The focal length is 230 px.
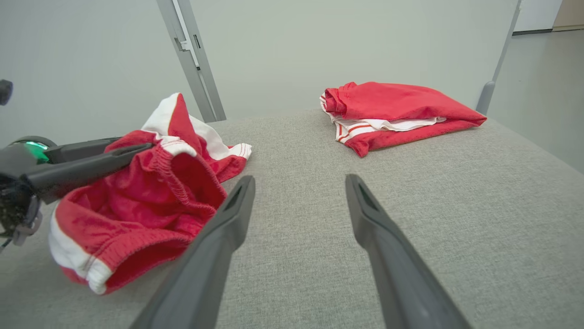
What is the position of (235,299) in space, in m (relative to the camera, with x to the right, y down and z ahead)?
(-0.043, 0.105, 0.173)

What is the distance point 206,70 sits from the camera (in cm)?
68.8

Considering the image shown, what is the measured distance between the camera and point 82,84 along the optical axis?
0.674m

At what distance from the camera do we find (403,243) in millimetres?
71

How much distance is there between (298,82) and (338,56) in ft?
0.478

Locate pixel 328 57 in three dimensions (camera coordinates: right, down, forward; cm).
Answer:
(11.3, -32.7, 69.2)

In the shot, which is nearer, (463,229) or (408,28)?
(463,229)

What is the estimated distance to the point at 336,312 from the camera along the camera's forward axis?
160 millimetres

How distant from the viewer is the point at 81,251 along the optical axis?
0.134m

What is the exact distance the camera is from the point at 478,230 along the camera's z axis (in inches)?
7.61

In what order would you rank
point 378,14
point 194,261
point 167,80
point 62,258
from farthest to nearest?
1. point 167,80
2. point 378,14
3. point 62,258
4. point 194,261

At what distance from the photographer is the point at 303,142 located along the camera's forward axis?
33.4 centimetres

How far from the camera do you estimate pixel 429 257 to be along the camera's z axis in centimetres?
18.1

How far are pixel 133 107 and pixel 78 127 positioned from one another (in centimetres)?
22.8

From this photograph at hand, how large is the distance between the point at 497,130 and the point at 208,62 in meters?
0.705

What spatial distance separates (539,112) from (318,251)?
134.3 cm

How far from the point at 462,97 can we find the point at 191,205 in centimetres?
98.0

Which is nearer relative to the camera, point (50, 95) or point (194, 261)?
point (194, 261)

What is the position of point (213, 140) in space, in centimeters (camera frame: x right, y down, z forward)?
(-9.1, -2.7, 26.5)

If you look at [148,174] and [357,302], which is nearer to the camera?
[357,302]

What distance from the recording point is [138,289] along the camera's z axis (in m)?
0.185

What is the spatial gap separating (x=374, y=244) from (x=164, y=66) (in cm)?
79.1

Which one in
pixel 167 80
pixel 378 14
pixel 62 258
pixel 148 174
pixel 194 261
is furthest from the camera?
pixel 167 80
